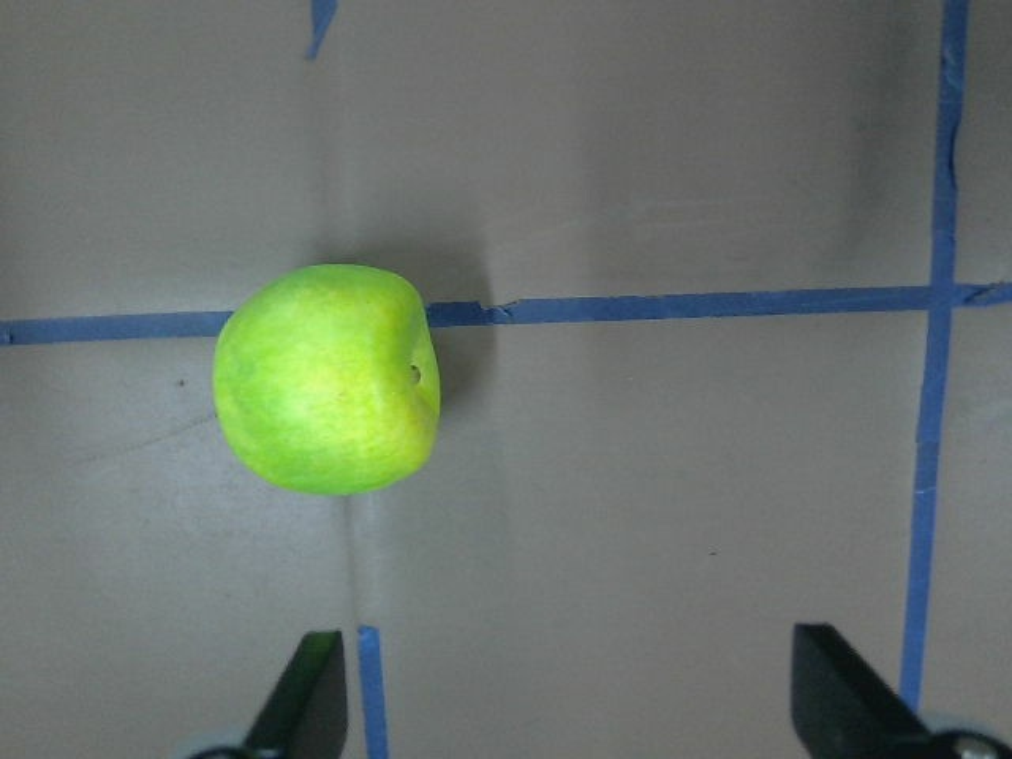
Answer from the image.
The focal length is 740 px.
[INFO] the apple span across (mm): 78
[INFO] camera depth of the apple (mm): 232
